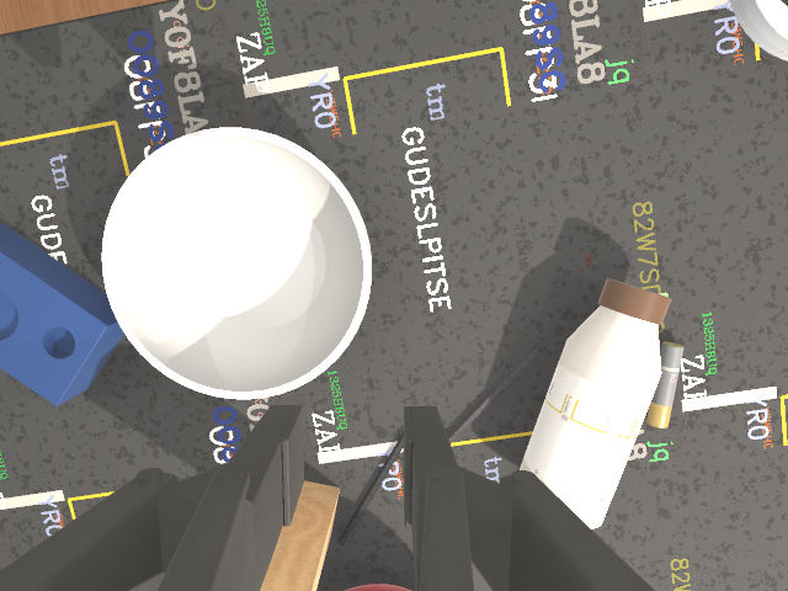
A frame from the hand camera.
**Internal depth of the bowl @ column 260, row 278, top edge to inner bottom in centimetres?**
4 centimeters

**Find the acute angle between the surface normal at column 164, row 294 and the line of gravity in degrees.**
47 degrees

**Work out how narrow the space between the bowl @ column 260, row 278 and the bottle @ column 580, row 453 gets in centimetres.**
10 centimeters

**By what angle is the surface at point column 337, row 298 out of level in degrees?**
45 degrees

